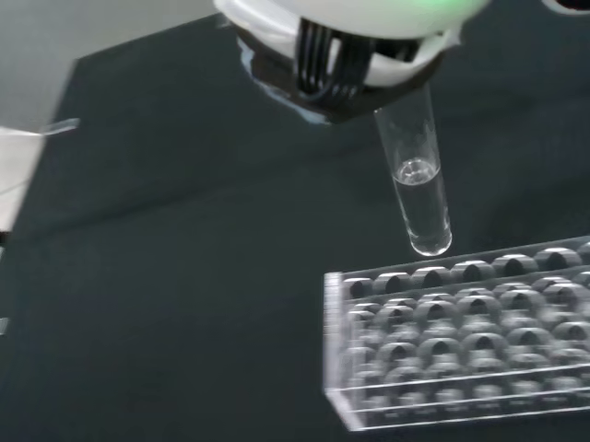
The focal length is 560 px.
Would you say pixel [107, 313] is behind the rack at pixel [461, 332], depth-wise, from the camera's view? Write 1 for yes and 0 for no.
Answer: 1
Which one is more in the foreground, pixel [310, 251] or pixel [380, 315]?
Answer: pixel [380, 315]
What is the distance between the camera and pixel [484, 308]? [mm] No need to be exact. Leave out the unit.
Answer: 391
